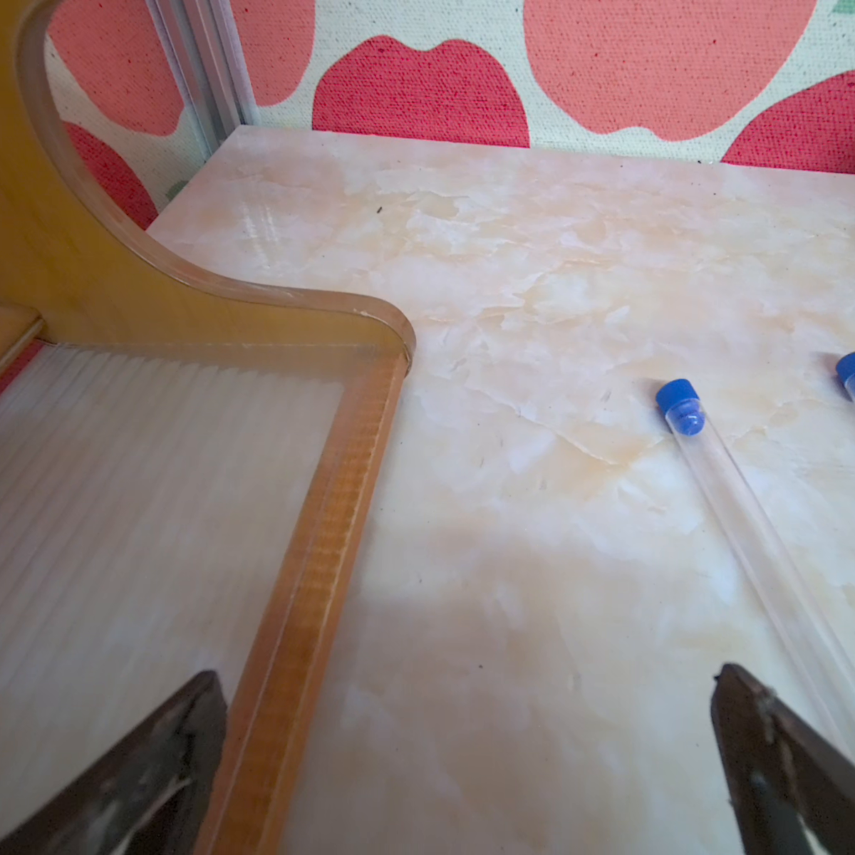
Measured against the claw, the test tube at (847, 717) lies right.
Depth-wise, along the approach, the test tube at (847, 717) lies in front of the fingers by 1.1 inches.
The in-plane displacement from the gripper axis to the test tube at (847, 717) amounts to 4.6 inches right and 2.0 inches down.
